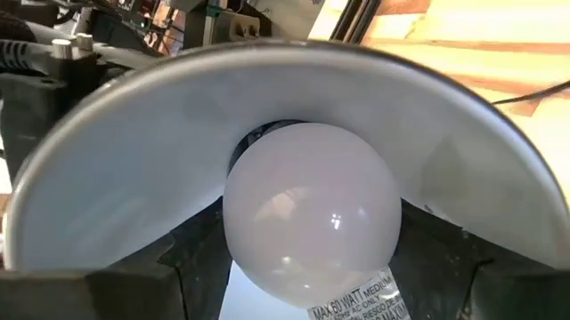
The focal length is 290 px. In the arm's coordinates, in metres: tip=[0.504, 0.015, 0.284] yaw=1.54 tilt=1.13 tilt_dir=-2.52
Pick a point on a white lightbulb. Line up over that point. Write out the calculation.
White lightbulb: at (310, 218)
Spot straight below the gripper: (535, 261)
Gap right in the picture ≈ 0.023 m, after correcting for the viewing angle (in raw pixels, the point is left of the landing spot)
Gap up in the picture ≈ -0.012 m, after correcting for the viewing angle (in raw pixels, the point is above the landing spot)
Picture right, in the arm's axes = (cos(yaw), sin(yaw)) = (cos(1.54), sin(1.54)) = (0.031, 1.000)
Picture up, in the arm's axes = (-sin(yaw), cos(yaw)) = (-1.000, 0.031)
Move = gap right × picture right + gap up × picture up = 0.023 × (0.031, 1.000) + (-0.012) × (-1.000, 0.031) = (0.013, 0.023) m
Target = tip + move = (0.504, 0.015) + (0.013, 0.023) = (0.517, 0.038) m
Length of the move = √(0.013² + 0.023²) = 0.026 m
Lined up before the move (within 0.02 m)? 0.026 ≥ 0.02, so no
